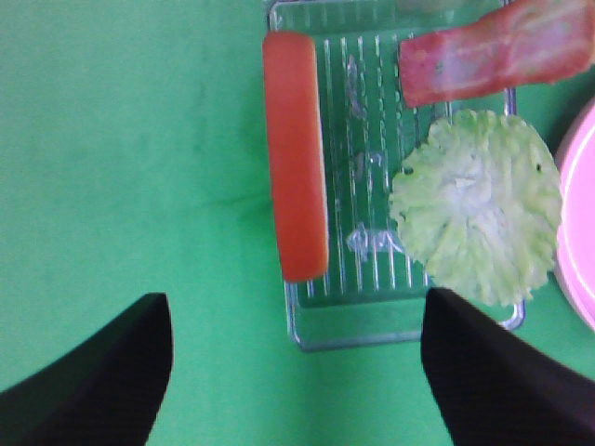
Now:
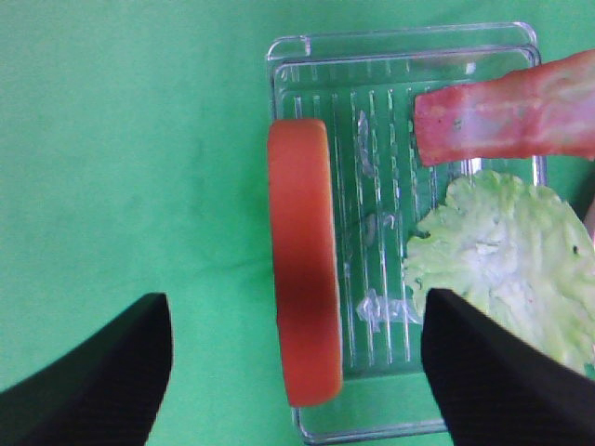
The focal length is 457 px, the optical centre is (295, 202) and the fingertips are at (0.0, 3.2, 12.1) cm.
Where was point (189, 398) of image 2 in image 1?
[194, 322]
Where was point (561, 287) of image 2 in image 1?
[528, 205]
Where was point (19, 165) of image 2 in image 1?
[35, 106]
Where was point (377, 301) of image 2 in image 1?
[365, 233]
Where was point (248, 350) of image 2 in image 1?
[247, 278]
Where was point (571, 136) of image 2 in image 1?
[535, 64]
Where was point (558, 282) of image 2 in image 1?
[525, 201]
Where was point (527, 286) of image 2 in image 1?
[500, 212]
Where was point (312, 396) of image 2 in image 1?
[305, 270]
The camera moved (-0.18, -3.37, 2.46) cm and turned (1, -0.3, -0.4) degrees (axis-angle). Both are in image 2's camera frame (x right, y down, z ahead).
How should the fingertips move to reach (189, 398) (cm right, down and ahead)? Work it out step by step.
In image 1: (194, 322)
Lens distortion: small
With the camera's turn undone = (194, 322) rotated by (-1, 0.3, 0.4) degrees = (195, 330)
Disparity in y = 330 − 398 = -68 px
Pixels from centre = 330 − 202 = 128 px
Depth = (focal length × move down − pixels from centre × move ahead) ÷ disparity = (457 × (-3.37) − 128 × 2.46) ÷ (-68) = (-1540.09 − 314.88) ÷ (-68) = -1854.97 ÷ (-68) = 27.3 cm
Right of the camera ≈ -6.3 cm
Down from the camera ≈ 11.6 cm
From the fingertips = (right, down, depth) − fingertips = (-6.3, 11.6, 27.3) − (0.0, 3.2, 12.1) = (-6.3, 8.4, 15.2) cm
Between the fingers? no
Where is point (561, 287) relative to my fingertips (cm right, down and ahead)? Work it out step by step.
In image 1: (528, 205)
Lens distortion: small
With the camera's turn undone = (528, 205) rotated by (-1, 0.3, 0.4) degrees = (531, 215)
Disparity in y = 215 − 287 = -72 px
Pixels from centre = 215 − 202 = 13 px
Depth = (focal length × move down − pixels from centre × move ahead) ÷ disparity = (457 × (-3.37) − 13 × 2.46) ÷ (-72) = (-1540.09 − 31.98) ÷ (-72) = -1572.07 ÷ (-72) = 21.8 cm
Right of the camera ≈ 12.5 cm
Down from the camera ≈ 4.0 cm
From the fingertips = (right, down, depth) − fingertips = (12.5, 4.0, 21.8) − (0.0, 3.2, 12.1) = (12.5, 0.8, 9.7) cm
Between the fingers? no
